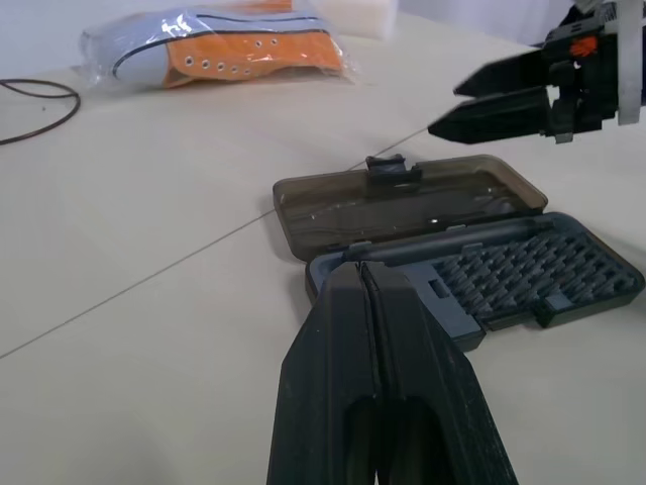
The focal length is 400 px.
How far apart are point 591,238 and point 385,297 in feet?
0.803

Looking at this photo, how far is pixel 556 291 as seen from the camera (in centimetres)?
22.4

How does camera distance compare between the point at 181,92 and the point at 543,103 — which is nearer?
the point at 543,103

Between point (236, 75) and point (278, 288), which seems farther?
point (236, 75)

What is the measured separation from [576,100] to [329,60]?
32.0 cm

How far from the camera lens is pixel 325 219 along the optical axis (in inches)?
10.65

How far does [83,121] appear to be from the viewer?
389 mm

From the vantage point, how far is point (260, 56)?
43.5 cm

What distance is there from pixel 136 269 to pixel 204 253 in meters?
0.041

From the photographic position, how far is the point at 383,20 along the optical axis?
62.0cm

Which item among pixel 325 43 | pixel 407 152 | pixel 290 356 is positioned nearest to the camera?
pixel 290 356

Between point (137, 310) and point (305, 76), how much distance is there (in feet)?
1.227

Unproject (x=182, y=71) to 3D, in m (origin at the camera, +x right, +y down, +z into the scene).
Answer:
(-0.142, -0.176, 0.404)

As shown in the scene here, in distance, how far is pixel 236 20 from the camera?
0.423m

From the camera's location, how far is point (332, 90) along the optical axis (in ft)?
1.531

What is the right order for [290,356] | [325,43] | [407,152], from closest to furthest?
[290,356]
[407,152]
[325,43]

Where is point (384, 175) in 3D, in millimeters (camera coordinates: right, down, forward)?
(48, -54, 310)

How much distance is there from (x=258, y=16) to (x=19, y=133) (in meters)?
0.271

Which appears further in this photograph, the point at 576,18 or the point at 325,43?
the point at 325,43

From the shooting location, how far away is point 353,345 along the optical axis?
0.064 meters

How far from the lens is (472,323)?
8.13 inches

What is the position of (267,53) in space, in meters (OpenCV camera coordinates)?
(-0.059, -0.211, 0.439)

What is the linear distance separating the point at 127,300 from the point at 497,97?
0.248 meters
